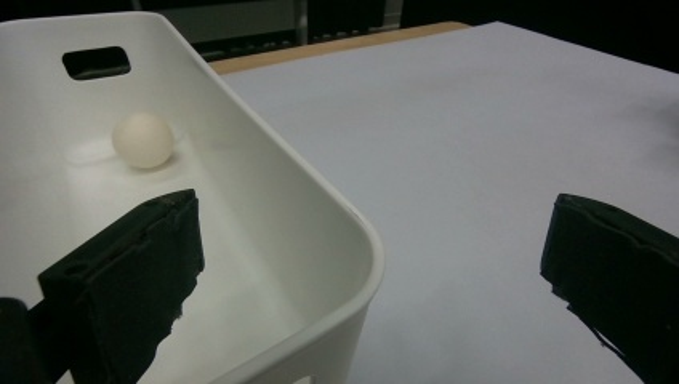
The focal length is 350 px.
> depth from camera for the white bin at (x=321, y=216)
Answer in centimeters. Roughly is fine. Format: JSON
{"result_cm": 12}
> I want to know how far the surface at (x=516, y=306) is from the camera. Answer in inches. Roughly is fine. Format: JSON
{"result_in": 8}
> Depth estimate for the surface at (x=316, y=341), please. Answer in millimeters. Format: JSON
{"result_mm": 75}
